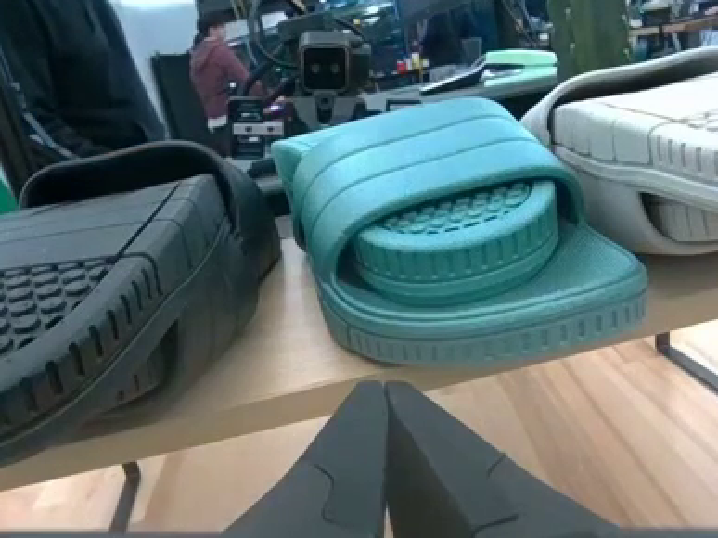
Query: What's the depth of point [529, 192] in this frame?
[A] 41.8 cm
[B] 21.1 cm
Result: B
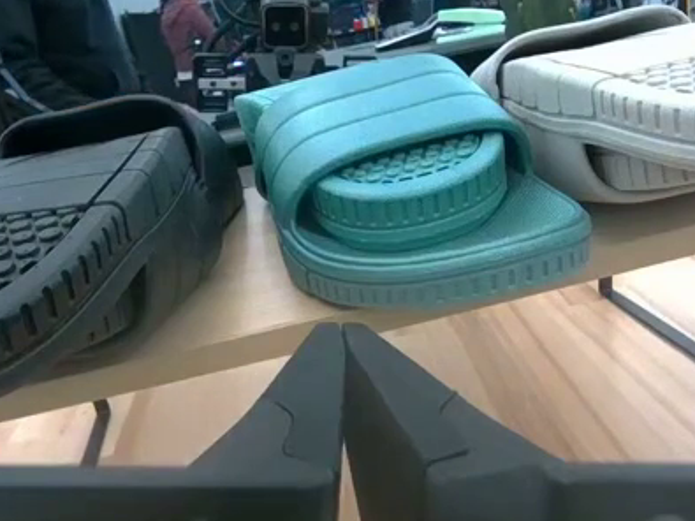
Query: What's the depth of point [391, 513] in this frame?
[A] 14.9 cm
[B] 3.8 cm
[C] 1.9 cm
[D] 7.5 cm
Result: D
